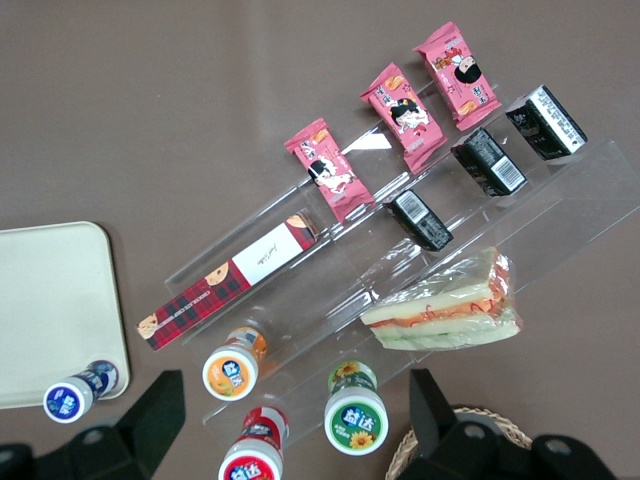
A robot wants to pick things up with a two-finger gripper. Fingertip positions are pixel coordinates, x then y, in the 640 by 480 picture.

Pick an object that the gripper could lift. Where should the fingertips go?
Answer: [[375, 142], [430, 98]]

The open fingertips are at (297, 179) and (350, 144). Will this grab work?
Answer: Yes

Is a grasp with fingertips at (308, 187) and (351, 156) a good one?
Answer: Yes

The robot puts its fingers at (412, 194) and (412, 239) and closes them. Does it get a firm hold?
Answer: No

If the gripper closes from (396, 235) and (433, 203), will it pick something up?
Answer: Yes

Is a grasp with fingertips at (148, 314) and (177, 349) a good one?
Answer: No

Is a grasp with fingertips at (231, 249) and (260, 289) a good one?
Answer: Yes

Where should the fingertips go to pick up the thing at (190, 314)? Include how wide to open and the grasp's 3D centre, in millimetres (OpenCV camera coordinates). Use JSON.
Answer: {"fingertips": [[217, 258], [246, 299]], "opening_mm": 61, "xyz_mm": [-114, 48, 476]}

